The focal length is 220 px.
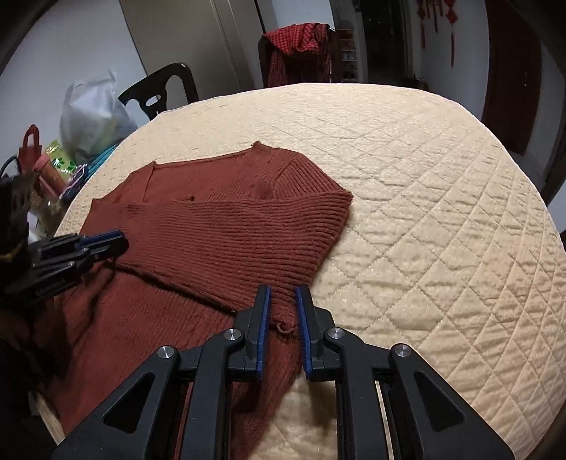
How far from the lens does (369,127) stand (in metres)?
0.235

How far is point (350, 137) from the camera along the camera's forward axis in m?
0.226

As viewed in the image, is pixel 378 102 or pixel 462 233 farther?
pixel 378 102

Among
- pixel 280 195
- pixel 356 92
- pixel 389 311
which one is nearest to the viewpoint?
pixel 389 311

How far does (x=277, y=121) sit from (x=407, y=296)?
0.926ft

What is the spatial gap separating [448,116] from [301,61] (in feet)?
2.276

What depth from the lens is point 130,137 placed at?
480mm

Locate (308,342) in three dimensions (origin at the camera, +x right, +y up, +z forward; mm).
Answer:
(11, -41, 76)

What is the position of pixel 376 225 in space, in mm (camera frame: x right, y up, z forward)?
(70, 8, 147)

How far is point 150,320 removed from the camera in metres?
0.129

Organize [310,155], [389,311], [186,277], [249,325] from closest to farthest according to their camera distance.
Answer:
[249,325] < [389,311] < [186,277] < [310,155]

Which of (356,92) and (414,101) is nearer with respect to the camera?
(414,101)

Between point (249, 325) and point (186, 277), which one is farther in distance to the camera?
point (186, 277)

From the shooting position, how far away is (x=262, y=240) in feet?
0.476

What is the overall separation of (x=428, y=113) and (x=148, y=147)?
54.2 cm

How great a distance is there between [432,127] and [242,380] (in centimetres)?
34.3

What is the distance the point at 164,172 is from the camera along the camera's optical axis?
0.265 metres

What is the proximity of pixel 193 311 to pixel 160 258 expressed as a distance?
0.058 meters

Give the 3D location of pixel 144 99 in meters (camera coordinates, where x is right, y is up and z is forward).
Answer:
(-0.542, 0.548, 0.617)

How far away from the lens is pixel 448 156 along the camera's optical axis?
178 millimetres

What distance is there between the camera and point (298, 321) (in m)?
0.113

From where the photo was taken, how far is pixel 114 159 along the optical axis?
42.7 centimetres

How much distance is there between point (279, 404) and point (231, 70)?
114.1 cm
